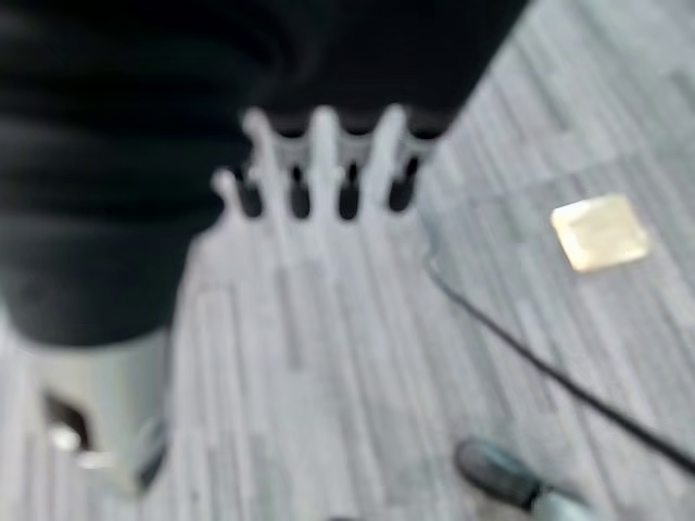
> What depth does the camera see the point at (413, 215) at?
Approximately 68.2 centimeters.
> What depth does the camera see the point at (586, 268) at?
Approximately 58.1 centimeters.
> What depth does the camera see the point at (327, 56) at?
Approximately 7.1 centimeters.
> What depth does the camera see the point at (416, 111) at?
Approximately 8.8 centimeters.
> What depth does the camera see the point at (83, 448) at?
Approximately 10.4 centimeters.
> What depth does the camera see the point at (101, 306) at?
Approximately 8.0 centimeters.
